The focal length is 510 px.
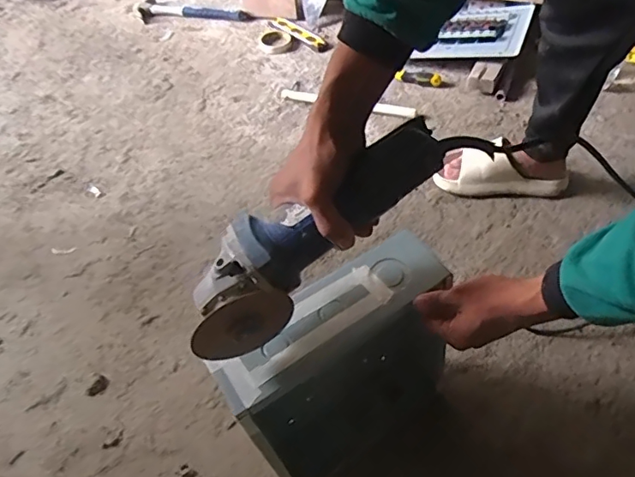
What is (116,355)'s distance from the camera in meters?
0.857

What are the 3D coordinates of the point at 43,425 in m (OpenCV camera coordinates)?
(-0.390, 0.271, 0.795)

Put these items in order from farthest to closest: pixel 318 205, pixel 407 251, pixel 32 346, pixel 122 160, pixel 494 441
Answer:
pixel 122 160
pixel 32 346
pixel 494 441
pixel 407 251
pixel 318 205

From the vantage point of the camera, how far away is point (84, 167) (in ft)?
3.826

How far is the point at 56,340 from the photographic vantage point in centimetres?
88.7

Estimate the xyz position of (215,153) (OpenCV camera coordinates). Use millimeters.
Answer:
(-216, -186, 1148)

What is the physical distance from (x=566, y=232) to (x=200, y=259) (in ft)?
2.215

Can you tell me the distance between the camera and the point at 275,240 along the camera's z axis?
17.46 inches

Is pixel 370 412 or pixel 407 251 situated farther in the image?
pixel 370 412

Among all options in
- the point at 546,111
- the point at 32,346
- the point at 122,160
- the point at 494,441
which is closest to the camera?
the point at 494,441

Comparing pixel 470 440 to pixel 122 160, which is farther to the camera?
pixel 122 160

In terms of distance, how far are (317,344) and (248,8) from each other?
125.9cm

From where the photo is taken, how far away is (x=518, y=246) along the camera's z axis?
88.5 cm

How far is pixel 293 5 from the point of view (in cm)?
144.5

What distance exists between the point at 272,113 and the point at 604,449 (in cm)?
94.8

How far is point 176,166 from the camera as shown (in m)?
1.137

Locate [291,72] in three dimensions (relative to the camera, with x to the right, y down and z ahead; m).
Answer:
(-0.060, -0.422, 1.315)

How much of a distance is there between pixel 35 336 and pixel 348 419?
1.760ft

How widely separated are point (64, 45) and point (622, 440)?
1.626 m

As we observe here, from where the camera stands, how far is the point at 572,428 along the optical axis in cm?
68.9

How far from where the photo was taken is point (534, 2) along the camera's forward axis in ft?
4.056

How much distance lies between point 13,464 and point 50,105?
0.880 m

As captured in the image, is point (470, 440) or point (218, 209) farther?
point (218, 209)
